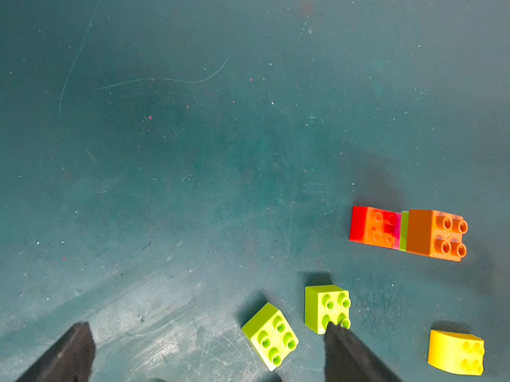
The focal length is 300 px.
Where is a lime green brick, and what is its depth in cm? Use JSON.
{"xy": [269, 333], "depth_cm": 23.3}
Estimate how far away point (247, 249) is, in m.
0.246
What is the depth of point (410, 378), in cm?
28.9
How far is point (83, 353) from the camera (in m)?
0.089
